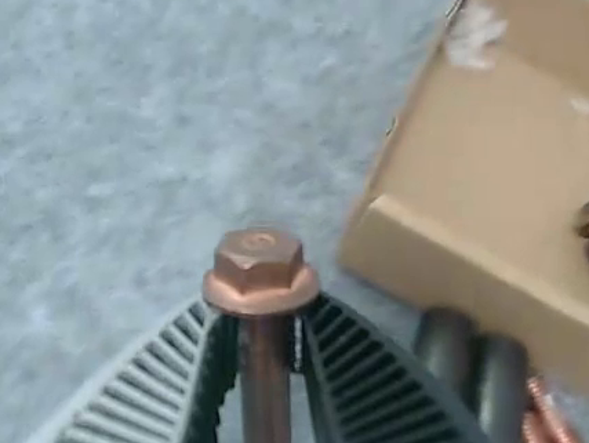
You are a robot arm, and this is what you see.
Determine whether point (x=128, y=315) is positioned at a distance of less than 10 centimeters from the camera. Nope.
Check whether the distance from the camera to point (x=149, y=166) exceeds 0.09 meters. Yep.
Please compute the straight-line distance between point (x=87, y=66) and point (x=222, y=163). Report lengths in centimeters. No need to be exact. 6 centimeters.
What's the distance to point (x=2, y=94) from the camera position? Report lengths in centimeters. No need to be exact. 21 centimeters.
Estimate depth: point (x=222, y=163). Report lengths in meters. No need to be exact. 0.22 meters.
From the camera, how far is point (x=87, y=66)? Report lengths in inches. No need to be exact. 9 inches.
